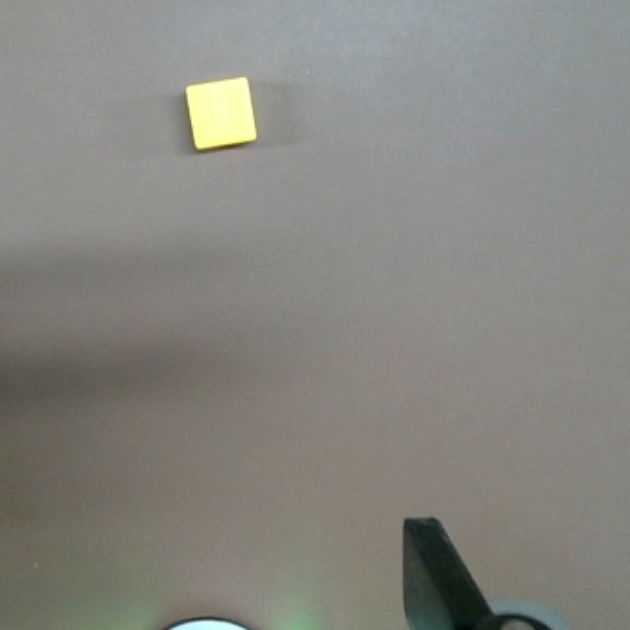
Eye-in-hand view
**how far in front of the tool tip is the yellow block, along the approach
(in m)**
0.41 meters

**What is the vertical displacement of the yellow block from the gripper axis in the gripper frame in m?**
up 0.14 meters

